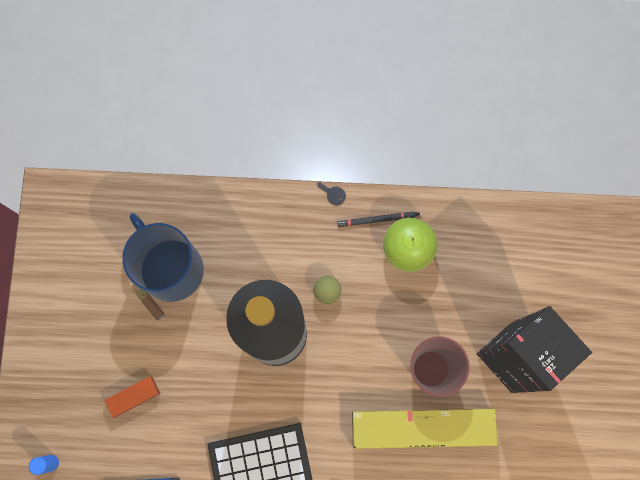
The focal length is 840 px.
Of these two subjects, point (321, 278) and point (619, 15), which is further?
point (619, 15)

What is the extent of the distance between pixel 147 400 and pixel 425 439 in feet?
1.261

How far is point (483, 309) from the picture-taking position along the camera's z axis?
1.192 m

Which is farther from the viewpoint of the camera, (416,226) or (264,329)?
(416,226)

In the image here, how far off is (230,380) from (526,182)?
1178 millimetres

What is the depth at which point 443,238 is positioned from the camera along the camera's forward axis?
121.2 centimetres

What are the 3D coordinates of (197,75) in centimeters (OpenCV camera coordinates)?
(-31.4, -42.2, 215.8)

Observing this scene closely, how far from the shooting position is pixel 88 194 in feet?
4.020

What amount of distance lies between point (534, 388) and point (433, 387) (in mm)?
167

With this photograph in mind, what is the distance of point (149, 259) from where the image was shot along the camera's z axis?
1.203 metres

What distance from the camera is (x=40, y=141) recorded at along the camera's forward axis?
212.5 cm

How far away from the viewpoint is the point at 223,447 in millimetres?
1140

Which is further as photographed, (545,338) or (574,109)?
(574,109)

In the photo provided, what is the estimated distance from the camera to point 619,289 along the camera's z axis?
1197 millimetres

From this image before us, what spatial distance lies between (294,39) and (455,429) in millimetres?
1329

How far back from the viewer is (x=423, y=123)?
213.2 cm

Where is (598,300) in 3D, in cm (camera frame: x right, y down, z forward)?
(39.5, 8.6, 119.4)
